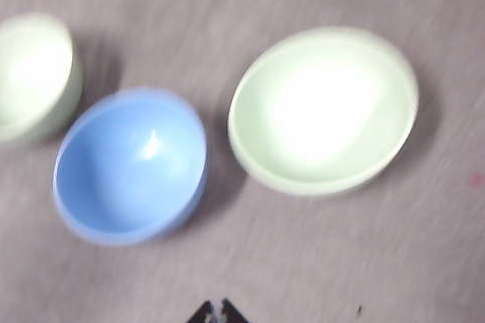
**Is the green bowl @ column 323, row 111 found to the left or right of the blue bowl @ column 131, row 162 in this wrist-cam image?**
right

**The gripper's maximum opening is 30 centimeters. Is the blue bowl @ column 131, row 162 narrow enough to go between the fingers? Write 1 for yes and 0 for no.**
1

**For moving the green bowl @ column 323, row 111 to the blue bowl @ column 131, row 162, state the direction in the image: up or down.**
down

